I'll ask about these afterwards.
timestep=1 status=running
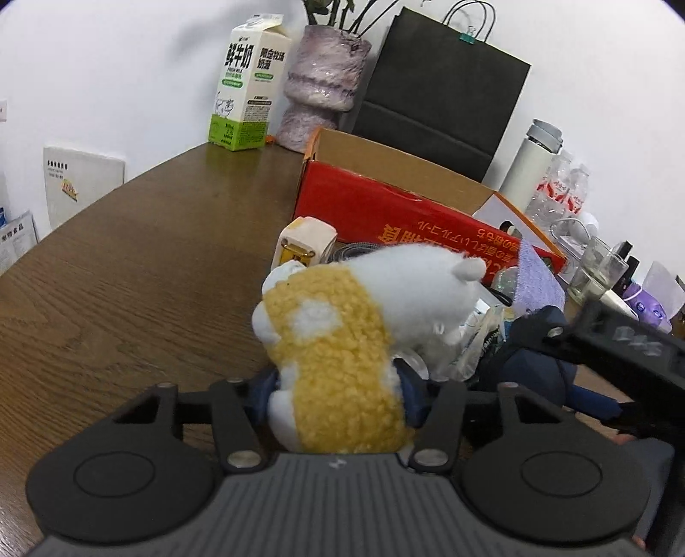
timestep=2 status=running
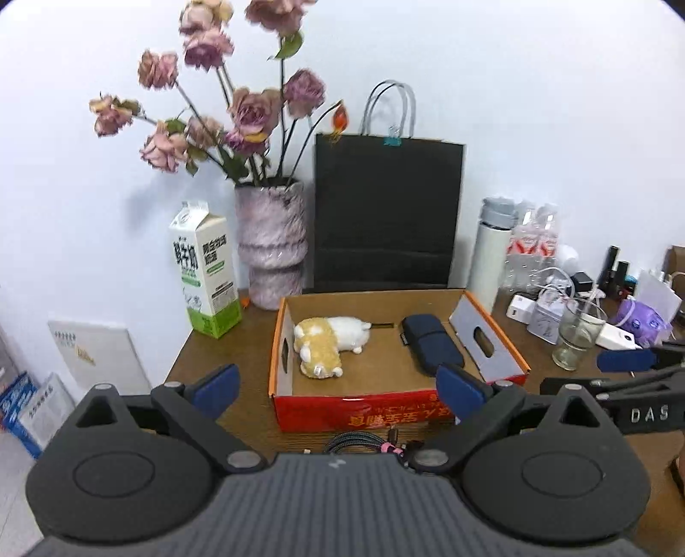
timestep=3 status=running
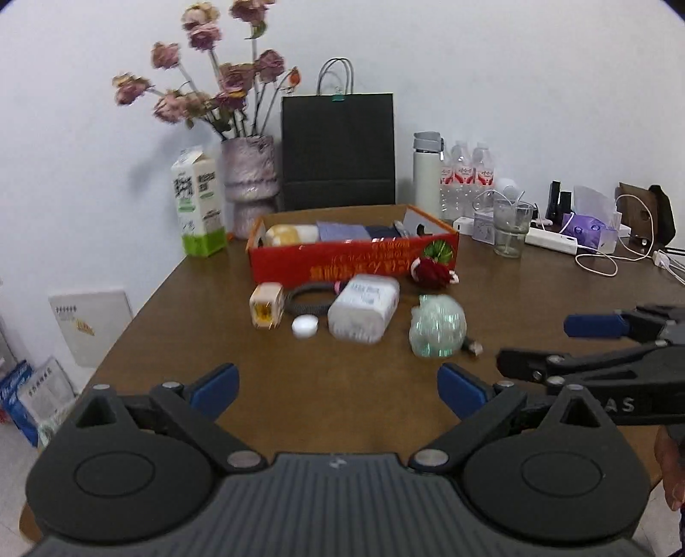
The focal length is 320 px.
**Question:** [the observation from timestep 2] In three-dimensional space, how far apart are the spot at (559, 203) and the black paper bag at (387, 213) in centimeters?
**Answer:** 46.3 centimeters

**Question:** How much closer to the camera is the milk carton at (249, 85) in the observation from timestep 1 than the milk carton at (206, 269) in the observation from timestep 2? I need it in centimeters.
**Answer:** 8.0 centimeters

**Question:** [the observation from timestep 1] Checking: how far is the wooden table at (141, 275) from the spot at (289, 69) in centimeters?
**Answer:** 46.5 centimeters

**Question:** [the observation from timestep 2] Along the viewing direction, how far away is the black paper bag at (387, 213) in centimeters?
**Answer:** 54.1 centimeters

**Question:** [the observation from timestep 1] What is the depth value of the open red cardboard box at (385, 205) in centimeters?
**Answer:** 29.5 centimeters

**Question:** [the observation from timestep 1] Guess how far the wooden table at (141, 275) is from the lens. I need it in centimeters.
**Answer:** 19.8 centimeters

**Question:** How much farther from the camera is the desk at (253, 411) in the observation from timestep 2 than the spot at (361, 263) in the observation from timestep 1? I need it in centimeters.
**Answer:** 24.4 centimeters

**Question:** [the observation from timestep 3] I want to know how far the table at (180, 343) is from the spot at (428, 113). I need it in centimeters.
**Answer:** 78.2 centimeters

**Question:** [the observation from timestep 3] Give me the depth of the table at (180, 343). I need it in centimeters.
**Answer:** 36.6 centimeters

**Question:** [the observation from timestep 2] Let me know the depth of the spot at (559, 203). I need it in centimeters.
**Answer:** 62.2 centimeters

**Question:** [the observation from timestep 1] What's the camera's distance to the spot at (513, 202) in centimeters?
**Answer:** 51.4 centimeters

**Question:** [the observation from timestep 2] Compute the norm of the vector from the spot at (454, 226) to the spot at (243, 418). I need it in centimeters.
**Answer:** 45.9 centimeters

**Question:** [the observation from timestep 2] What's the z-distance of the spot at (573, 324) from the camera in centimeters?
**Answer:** 42.5 centimeters

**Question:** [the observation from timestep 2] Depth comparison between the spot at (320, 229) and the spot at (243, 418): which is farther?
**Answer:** The spot at (320, 229)

